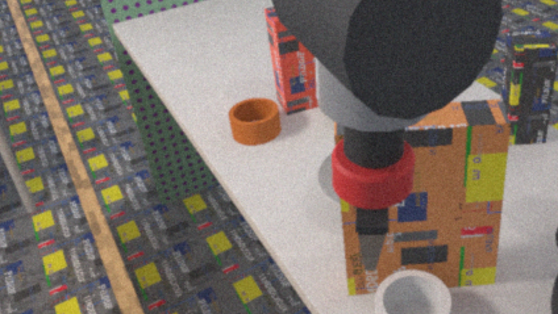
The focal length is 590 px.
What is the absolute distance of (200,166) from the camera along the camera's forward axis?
2053mm

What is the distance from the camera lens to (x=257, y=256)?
1818 millimetres

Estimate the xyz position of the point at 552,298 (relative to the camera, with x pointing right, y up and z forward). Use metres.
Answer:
(0.353, -0.186, 0.750)

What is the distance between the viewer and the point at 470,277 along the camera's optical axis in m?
0.802

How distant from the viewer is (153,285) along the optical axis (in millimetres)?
1792

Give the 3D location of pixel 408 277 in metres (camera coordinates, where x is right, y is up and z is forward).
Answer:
(0.170, -0.159, 0.785)

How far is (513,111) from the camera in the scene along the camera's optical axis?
993mm

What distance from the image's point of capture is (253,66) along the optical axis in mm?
1395

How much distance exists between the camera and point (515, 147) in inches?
40.64

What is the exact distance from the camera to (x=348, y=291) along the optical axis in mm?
828

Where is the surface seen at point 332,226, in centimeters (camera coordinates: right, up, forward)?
(8.4, -10.8, 94.4)

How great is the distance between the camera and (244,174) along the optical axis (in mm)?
1079
